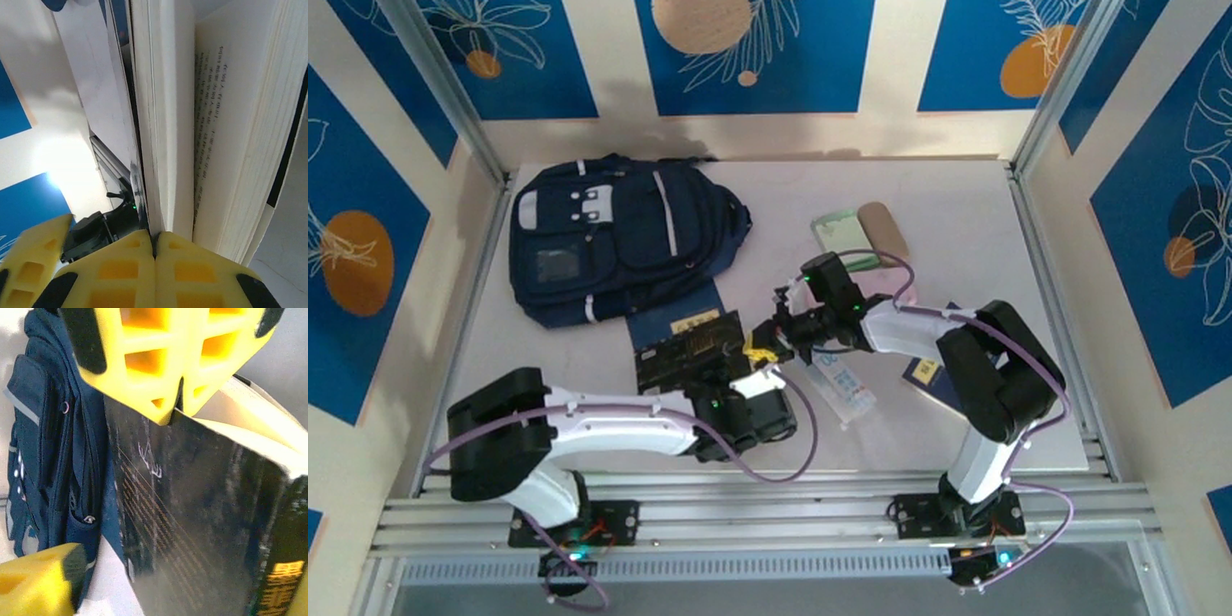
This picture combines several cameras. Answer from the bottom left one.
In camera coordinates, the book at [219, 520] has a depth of 7 centimetres.
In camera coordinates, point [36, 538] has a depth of 40 centimetres.
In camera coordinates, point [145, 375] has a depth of 7 centimetres.
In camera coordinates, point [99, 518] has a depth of 32 centimetres.
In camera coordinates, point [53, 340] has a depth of 31 centimetres.
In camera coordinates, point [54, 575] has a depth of 7 centimetres.
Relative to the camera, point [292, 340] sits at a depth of 14 centimetres.
